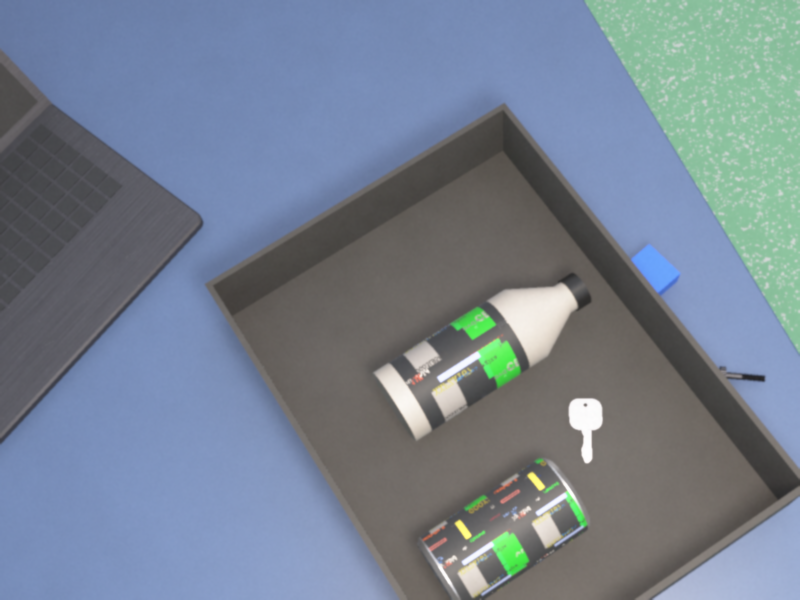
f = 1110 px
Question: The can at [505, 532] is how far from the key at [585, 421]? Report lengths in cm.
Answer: ~14 centimetres

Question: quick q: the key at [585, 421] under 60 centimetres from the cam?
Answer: No.

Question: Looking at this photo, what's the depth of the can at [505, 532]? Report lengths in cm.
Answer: The depth is 83 centimetres.

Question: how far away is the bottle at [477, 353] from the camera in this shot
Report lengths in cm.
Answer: Roughly 89 centimetres.

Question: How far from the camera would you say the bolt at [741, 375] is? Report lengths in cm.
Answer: Roughly 92 centimetres.

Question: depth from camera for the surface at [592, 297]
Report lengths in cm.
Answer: 96 centimetres, roughly.

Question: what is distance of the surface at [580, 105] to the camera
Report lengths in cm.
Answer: The camera is 104 centimetres from the surface at [580, 105].

